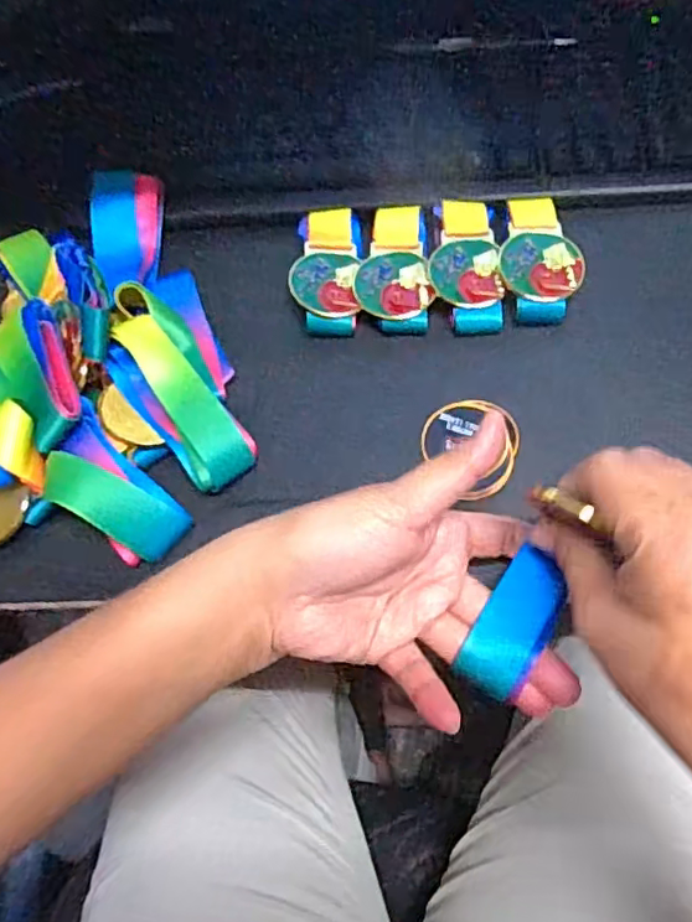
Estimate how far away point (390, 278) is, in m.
0.41
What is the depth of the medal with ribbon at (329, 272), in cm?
41.7
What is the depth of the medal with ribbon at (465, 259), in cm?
41.3
